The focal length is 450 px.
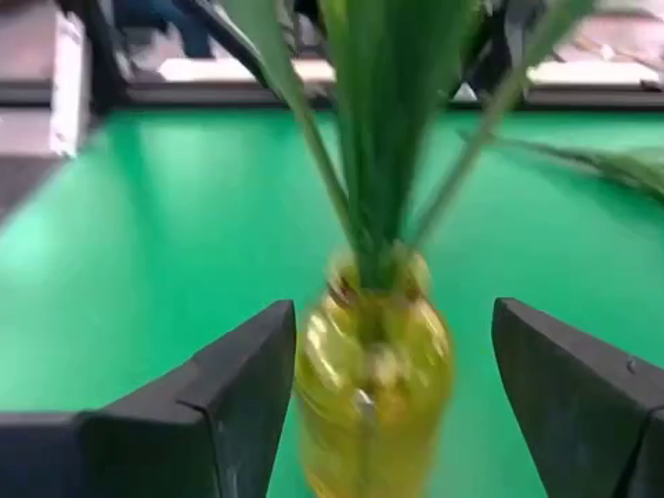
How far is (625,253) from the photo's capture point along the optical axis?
351 mm

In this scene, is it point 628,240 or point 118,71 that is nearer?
point 628,240

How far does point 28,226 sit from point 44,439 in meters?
0.444

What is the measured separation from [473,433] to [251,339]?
0.199m

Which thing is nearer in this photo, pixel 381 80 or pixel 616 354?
pixel 616 354

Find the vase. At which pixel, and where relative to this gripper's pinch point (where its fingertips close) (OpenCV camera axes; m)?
(374,367), offset (-0.002, 0.018, 0.029)

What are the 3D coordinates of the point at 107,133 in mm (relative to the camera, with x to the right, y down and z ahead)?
(-274, -141, 554)

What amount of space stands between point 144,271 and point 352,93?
29.6 cm

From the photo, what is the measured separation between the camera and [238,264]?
1.154 ft

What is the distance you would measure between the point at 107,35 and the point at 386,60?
61.1 cm

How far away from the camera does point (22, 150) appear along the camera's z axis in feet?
1.715

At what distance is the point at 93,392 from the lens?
0.266 meters

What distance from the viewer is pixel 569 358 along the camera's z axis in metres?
0.073

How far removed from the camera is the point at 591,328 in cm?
29.2

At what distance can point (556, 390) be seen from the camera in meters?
0.077

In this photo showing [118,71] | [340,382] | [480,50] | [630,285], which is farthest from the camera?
[118,71]

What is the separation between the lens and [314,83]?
597mm

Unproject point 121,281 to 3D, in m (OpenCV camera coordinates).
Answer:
(-0.158, 0.024, 0.341)
